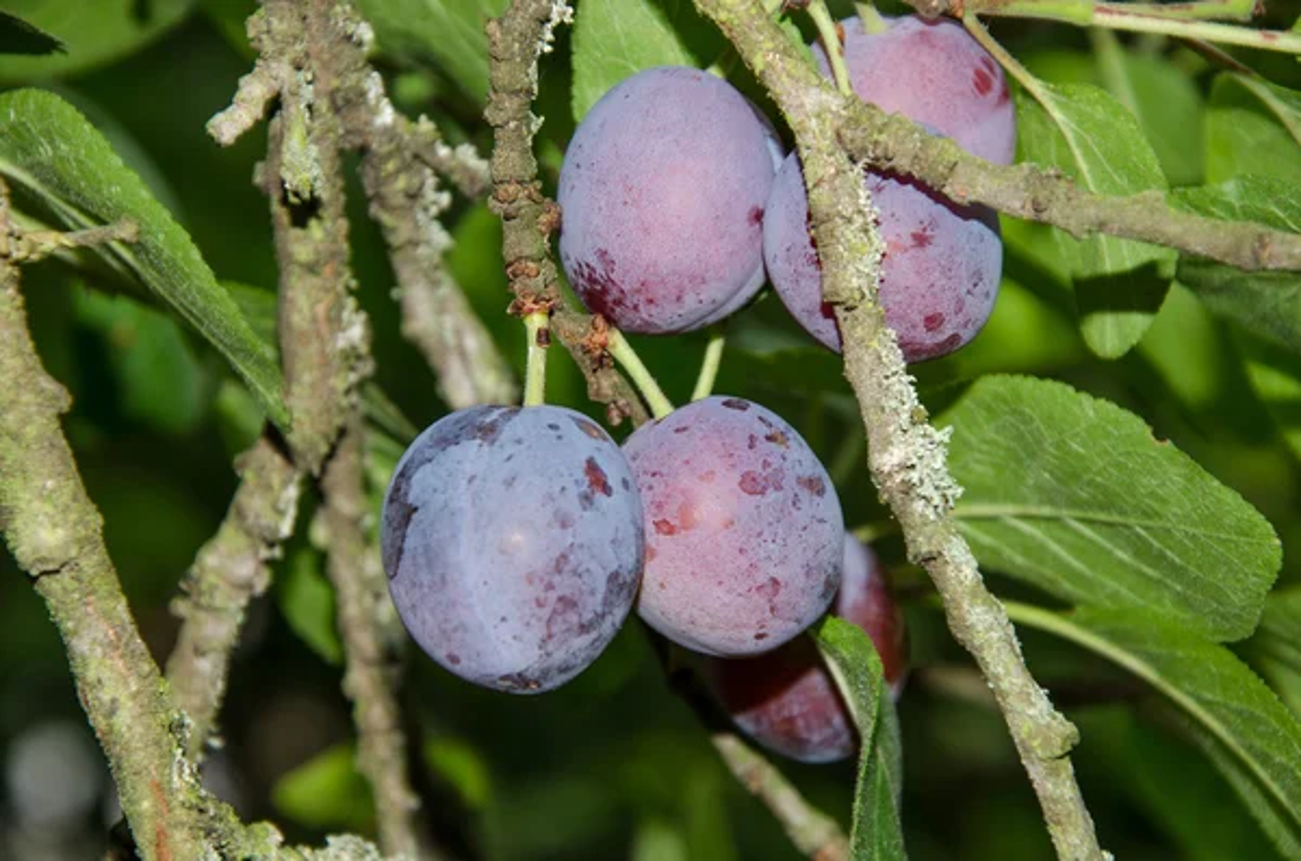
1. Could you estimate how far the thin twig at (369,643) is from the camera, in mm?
391
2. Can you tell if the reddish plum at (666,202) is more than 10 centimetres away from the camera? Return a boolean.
True
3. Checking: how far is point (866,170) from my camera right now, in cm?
28.4
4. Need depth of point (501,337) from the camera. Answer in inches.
16.0
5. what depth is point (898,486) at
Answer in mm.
271
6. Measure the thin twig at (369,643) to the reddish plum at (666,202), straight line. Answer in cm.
13.8
